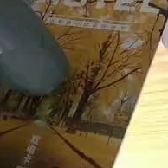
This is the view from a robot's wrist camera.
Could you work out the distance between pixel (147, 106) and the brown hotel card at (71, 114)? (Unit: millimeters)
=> Straight line: 143 mm.
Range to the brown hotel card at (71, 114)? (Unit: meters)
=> About 0.118 m from the camera.
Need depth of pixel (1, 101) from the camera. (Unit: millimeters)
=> It's about 128 mm away.
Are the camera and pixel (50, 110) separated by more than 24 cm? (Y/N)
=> N
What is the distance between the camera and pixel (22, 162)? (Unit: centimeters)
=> Depth: 11.6 cm.
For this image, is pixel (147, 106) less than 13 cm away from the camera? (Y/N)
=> N
